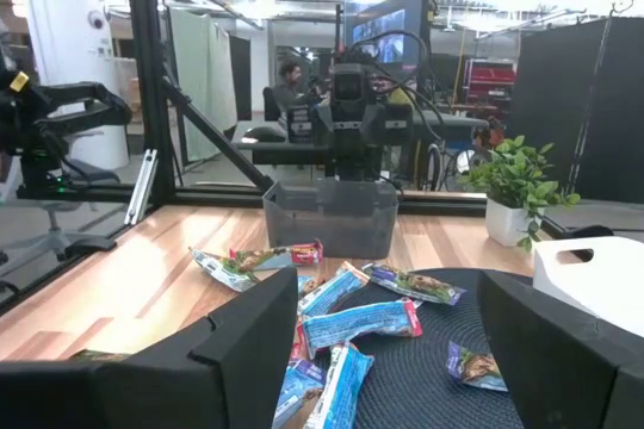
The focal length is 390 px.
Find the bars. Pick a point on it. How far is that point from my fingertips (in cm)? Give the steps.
Where the fingertips would meet: at (391, 283), depth ≈ 10.9 cm
Bars: at (352, 322), depth ≈ 37.1 cm
Ahead = object depth − fingertip depth = 37.1 − 10.9 = 26.2 cm
Right of the fingertips ≈ -1.2 cm
Down from the fingertips ≈ 8.2 cm
Straight-line distance = √(ahead² + right² + down²) = √(26.2² + (-1.2)² + 8.2²) = 27.5 cm
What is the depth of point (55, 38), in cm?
259.0
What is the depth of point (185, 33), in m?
3.412
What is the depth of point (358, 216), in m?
0.561
